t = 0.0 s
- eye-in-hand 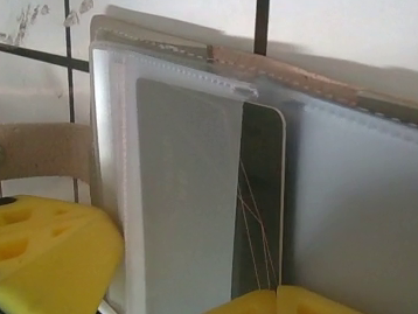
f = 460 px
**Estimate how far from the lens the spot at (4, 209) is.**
Roughly 0.161 metres

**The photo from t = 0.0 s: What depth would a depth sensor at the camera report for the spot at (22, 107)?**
Roughly 0.225 metres

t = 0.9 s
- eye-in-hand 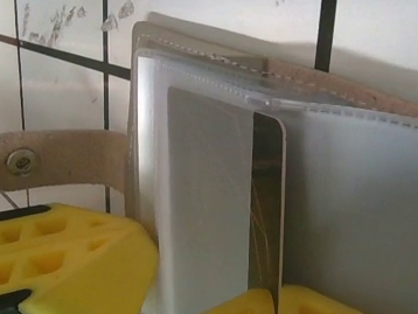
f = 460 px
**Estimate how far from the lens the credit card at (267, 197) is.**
Roughly 0.099 metres

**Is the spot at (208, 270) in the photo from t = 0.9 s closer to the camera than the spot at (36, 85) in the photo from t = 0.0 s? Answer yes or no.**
Yes

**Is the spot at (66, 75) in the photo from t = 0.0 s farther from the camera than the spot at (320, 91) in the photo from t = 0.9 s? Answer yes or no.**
Yes

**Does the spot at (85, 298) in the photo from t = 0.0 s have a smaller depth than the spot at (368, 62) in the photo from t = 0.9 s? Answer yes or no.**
No

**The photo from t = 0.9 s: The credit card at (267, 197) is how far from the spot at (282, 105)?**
Roughly 0.021 metres

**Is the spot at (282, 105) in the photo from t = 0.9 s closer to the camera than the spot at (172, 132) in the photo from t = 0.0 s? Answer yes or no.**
Yes

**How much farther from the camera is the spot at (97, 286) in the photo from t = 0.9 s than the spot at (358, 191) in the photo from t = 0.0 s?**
0.051 metres

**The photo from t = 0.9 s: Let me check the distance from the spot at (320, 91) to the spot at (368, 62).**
Roughly 0.012 metres

